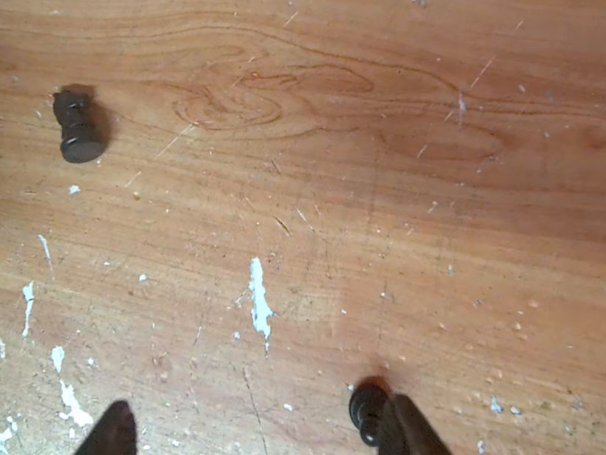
Taking depth into account, the point at (30, 55) and the small black pawn near (366, 410) are 19.8 cm apart.
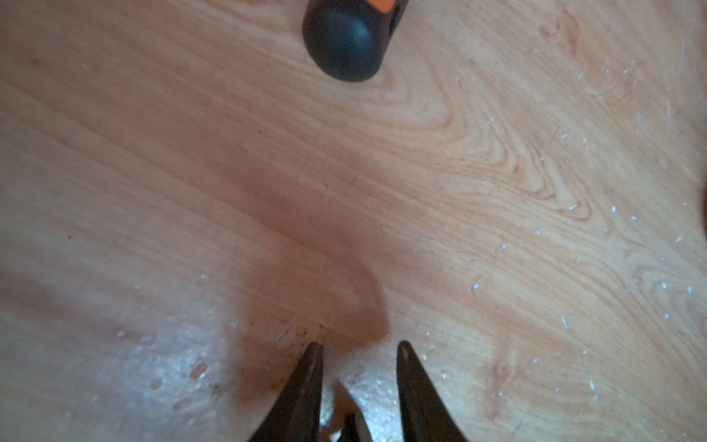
Taking depth into account, the orange-handled screwdriver near (344, 41) and the point at (189, 119) are 5.8 cm apart.
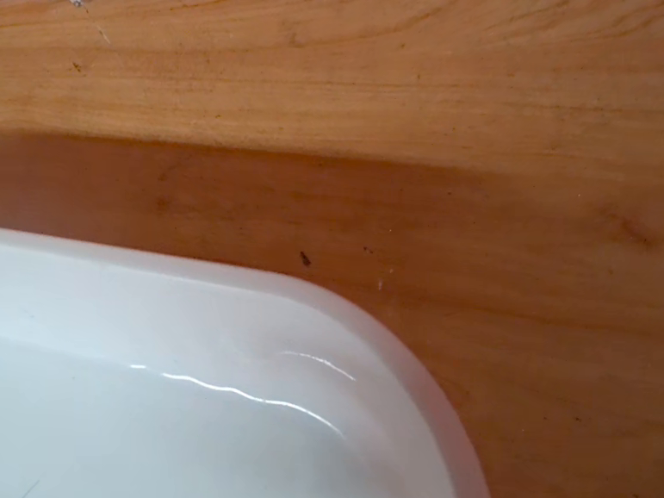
Taking depth into account, the point at (240, 195) and the point at (617, 350) are 12.3 cm apart.
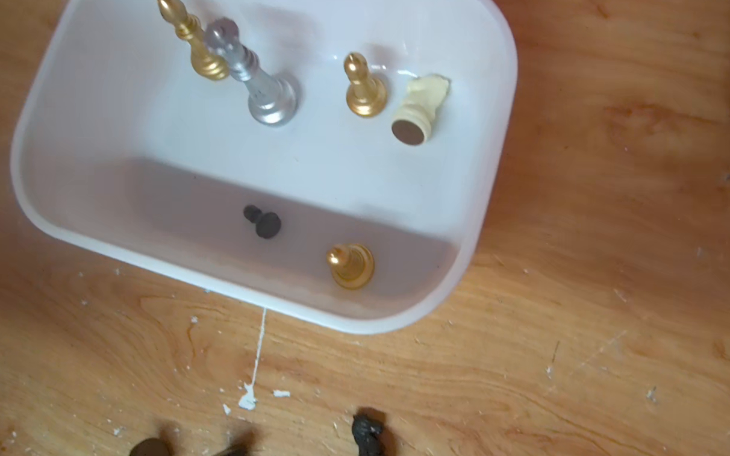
Taking depth into account, the small black pawn near (264, 222) and the point at (539, 450) are 19.5 cm apart.
